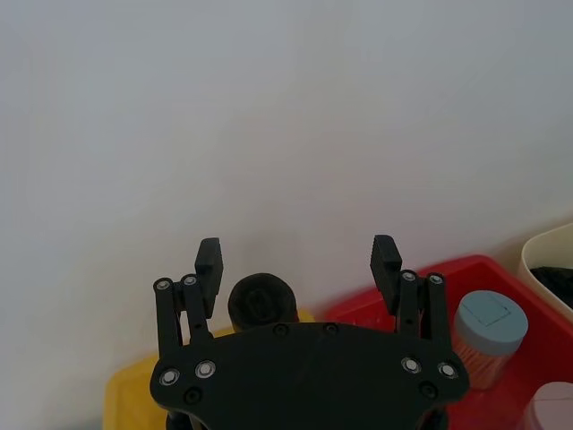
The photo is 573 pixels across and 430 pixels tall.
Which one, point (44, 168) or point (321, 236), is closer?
point (44, 168)

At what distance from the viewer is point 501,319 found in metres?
0.276

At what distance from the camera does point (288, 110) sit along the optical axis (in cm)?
22.1

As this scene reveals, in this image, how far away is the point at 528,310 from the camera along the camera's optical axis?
306 millimetres

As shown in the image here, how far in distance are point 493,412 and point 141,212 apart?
1.082ft

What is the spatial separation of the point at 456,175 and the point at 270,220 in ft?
0.523

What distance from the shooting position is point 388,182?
27.4 cm

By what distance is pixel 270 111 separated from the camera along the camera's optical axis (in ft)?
0.717

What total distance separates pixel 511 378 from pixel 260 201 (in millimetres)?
283

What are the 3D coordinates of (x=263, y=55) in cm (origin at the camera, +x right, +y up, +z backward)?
(-1.2, 9.1, -19.9)

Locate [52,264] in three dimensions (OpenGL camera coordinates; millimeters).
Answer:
(-158, -33, -237)

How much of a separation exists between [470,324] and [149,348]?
0.269 metres

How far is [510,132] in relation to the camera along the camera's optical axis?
0.284 m

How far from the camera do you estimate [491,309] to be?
28.3 centimetres

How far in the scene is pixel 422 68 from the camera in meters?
0.230

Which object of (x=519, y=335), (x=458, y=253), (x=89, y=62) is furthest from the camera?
(x=458, y=253)

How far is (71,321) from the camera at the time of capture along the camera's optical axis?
0.877ft

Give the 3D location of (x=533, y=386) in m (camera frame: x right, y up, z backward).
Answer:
(0.220, -0.151, -0.310)

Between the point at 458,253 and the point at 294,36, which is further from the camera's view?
the point at 458,253

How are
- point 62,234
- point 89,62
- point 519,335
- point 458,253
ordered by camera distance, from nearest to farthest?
1. point 89,62
2. point 62,234
3. point 519,335
4. point 458,253

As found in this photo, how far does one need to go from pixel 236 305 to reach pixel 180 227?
72 millimetres

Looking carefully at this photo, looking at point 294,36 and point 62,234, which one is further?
point 62,234

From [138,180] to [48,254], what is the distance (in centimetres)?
8.2
